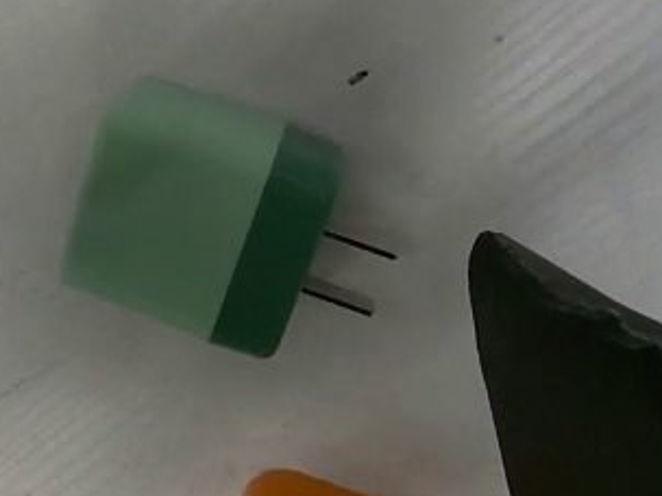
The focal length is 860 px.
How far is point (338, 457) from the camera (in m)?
0.197
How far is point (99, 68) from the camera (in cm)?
17.4
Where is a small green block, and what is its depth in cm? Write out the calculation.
Location: (207, 194)
Endpoints: (87, 173), (313, 253)
Span in pixels = sqrt((313 - 87)^2 + (253 - 173)^2) = 240 px
Actual span: about 4.3 cm
Distance = focal length * actual span / span in pixels = 860 * 4.3 / 240 = 15.4 cm
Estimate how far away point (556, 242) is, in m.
0.177
